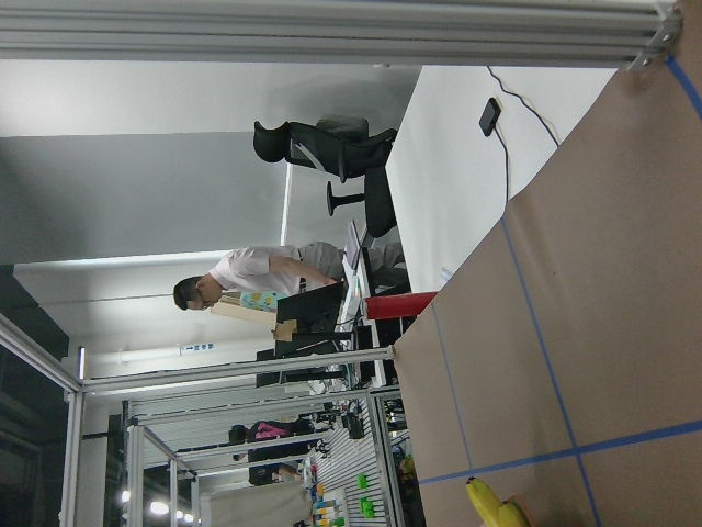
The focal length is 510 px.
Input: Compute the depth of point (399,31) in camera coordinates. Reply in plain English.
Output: In camera coordinates, point (399,31) has a depth of 0.474 metres.
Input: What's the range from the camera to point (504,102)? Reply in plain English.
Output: Point (504,102) appears at a camera distance of 1.074 metres.
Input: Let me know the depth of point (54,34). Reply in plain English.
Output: From where the picture was taken, point (54,34) is about 0.417 metres away.
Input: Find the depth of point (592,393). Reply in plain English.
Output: Relative to the camera, point (592,393) sits at a depth of 0.708 metres.
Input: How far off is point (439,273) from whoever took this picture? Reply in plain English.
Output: The scene depth at point (439,273) is 1.488 metres.
